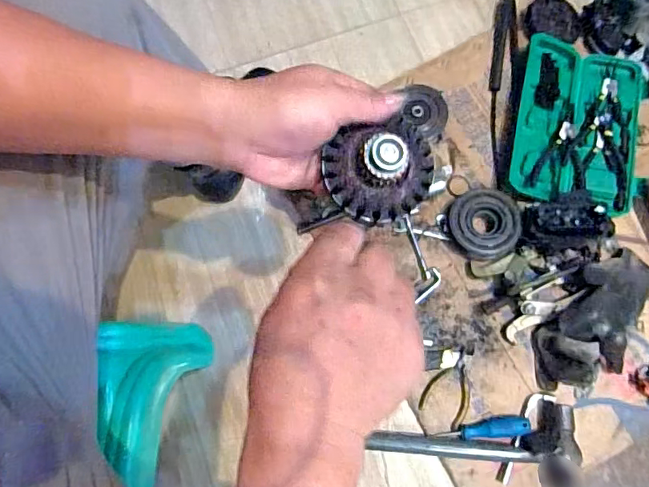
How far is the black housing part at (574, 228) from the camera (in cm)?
75.6
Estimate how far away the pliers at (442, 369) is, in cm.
74.0
